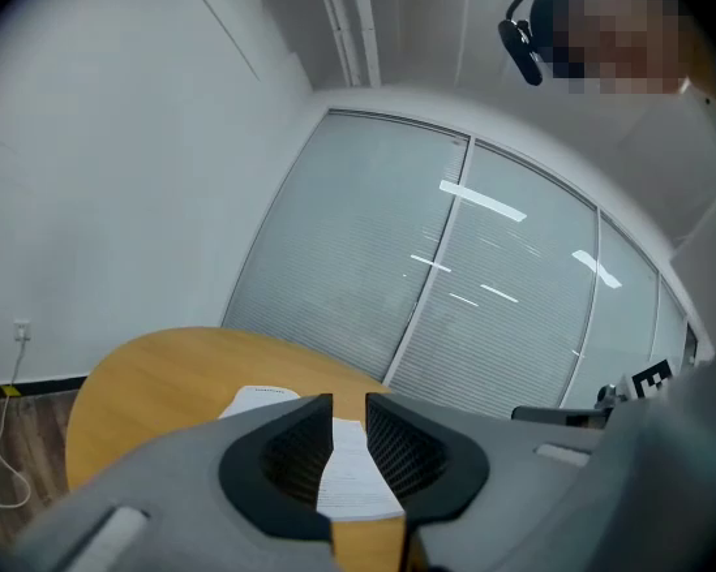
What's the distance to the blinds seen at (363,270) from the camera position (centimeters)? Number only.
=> 108
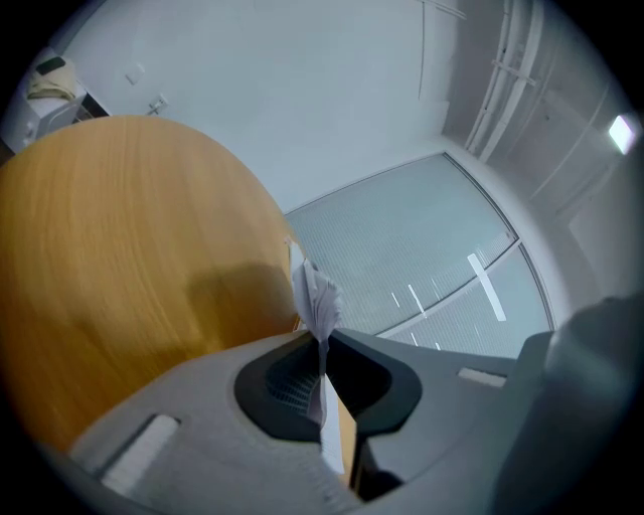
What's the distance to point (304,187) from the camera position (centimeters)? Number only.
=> 130
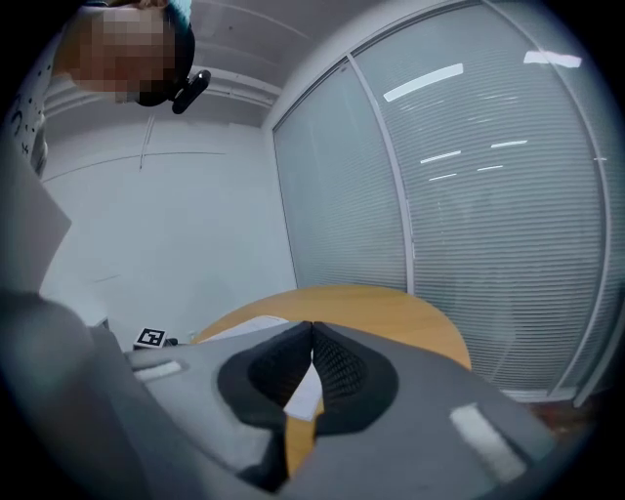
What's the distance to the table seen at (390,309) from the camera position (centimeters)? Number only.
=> 55
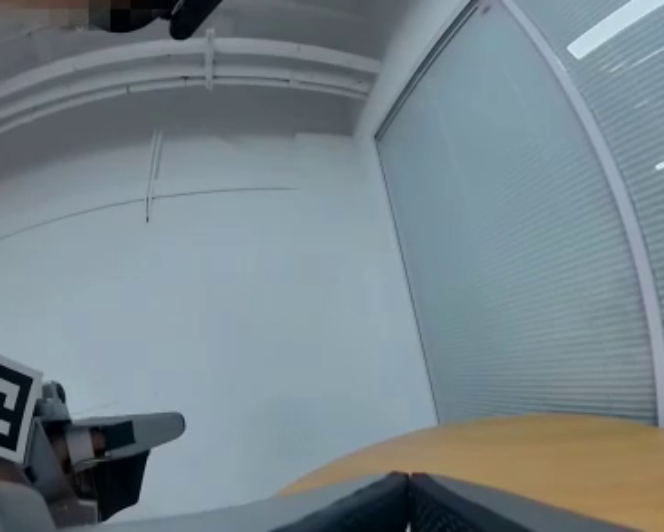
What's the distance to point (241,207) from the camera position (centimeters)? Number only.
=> 178
